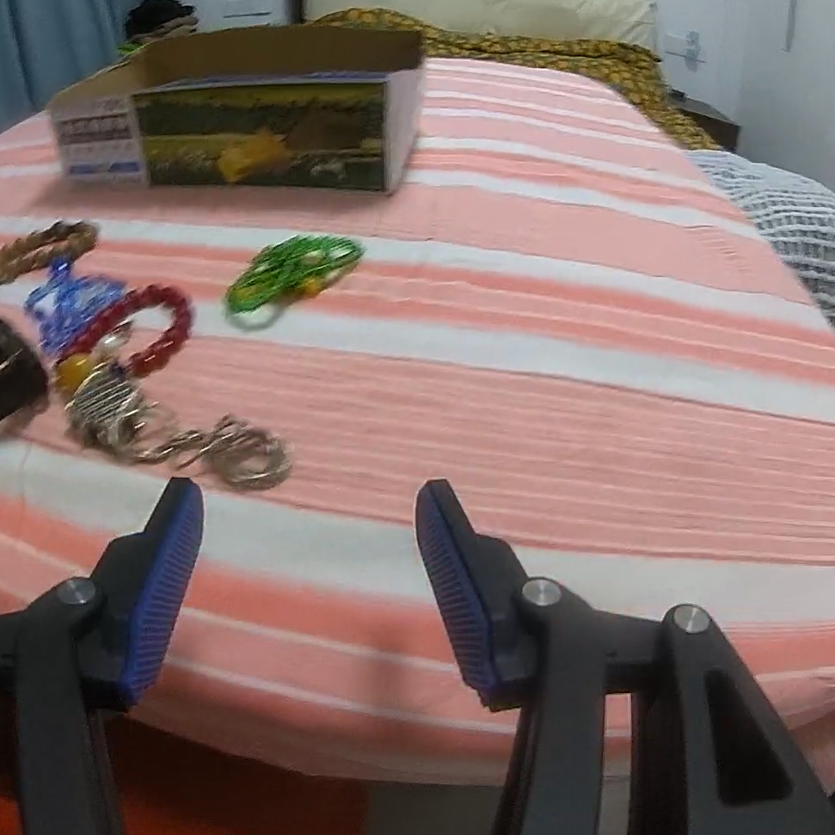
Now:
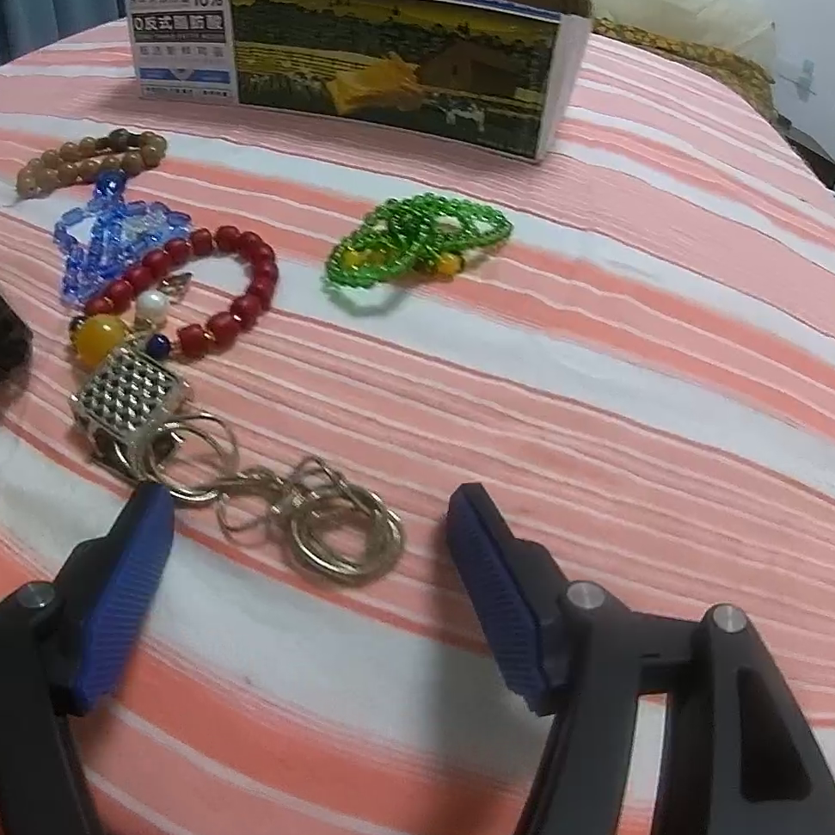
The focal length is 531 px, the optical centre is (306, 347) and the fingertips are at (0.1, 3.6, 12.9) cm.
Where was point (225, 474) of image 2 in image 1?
[172, 438]
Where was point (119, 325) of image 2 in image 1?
[87, 361]
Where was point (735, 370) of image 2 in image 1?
[559, 317]
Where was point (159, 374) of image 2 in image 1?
[120, 384]
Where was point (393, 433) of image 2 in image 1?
[280, 398]
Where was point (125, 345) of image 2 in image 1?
[94, 373]
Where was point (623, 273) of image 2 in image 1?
[456, 266]
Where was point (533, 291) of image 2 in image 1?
[379, 292]
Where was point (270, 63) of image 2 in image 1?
[170, 150]
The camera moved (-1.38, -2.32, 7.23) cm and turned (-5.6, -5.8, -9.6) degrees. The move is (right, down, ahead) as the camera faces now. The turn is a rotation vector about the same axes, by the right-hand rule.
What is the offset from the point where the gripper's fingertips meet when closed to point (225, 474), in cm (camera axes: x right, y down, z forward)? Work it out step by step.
Match in image 1: (172, 438)
Lens distortion: small
With the camera's turn undone = (172, 438) rotated by (5.6, 5.8, 9.6) degrees = (220, 366)
Shift in y = 366 − 474 = -108 px
Pixels from centre = 366 − 347 = 19 px
Depth = (focal length × move down − pixels from centre × move ahead) / shift = (531 × (-2.32) − 19 × 7.23) / (-108) = (-1231.92 − 137.37) / (-108) = -1369.29 / (-108) = 12.7 cm
Right of the camera = (x − centre x) × depth / focal length = (225 − 306) × 12.7 / 531 = -1.9 cm
Down from the camera = (y − centre y) × depth / focal length = (474 − 347) × 12.7 / 531 = 3.0 cm
Offset = (right, down, depth) − fingertips = (-1.9, 3.0, 12.7) − (0.1, 3.6, 12.9) = (-2.0, -0.6, -0.2) cm
Is that point where the fingertips would close? maybe
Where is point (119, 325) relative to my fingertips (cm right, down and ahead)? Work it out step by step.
Match in image 1: (87, 361)
Lens distortion: small
With the camera's turn undone = (87, 361) rotated by (5.6, 5.8, 9.6) degrees = (151, 278)
Shift in y = 278 − 325 = -47 px
Pixels from centre = 278 − 347 = -69 px
Depth = (focal length × move down − pixels from centre × move ahead) / shift = (531 × (-2.32) − (-69) × 7.23) / (-47) = (-1231.92 − (-498.87)) / (-47) = -733.05 / (-47) = 15.6 cm
Right of the camera ≈ -5.8 cm
Down from the camera ≈ -0.7 cm
Offset = (right, down, depth) − fingertips = (-5.8, -0.7, 15.6) − (0.1, 3.6, 12.9) = (-5.9, -4.3, 2.7) cm
Is that point where the fingertips would close? no
